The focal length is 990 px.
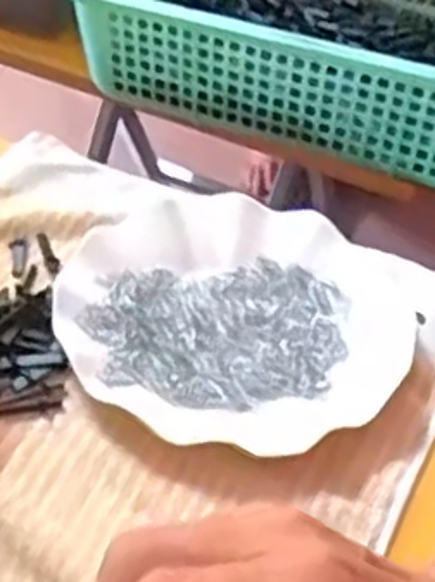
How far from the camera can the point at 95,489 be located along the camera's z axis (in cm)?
46.2

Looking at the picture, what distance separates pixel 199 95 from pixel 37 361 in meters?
0.259

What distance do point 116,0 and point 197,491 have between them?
0.330m

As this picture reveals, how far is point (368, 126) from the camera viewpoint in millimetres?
647

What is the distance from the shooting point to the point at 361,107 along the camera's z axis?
2.096ft

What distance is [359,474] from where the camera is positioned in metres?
0.477

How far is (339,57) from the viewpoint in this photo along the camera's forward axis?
60.6cm

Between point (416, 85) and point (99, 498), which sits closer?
point (99, 498)

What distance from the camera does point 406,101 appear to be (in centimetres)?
62.3

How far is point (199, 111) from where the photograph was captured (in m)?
0.698

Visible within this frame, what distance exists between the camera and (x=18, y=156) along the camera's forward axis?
0.644m

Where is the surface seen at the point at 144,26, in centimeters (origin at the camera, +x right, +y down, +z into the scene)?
(-4.8, -17.4, 64.9)

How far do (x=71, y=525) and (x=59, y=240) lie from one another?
0.203m

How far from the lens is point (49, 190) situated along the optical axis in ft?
2.063

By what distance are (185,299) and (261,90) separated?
17.8 centimetres

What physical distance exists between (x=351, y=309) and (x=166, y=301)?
10.0 cm

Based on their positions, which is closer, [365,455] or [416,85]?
[365,455]

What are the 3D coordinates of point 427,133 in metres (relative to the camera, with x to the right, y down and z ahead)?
(0.130, -0.099, 0.637)

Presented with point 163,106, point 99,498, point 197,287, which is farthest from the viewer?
point 163,106

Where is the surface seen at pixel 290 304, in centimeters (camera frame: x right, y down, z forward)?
(4.0, 0.7, 55.2)

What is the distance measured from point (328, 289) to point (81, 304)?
137 millimetres

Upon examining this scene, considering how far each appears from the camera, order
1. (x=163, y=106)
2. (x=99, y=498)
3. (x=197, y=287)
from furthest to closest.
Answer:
1. (x=163, y=106)
2. (x=197, y=287)
3. (x=99, y=498)
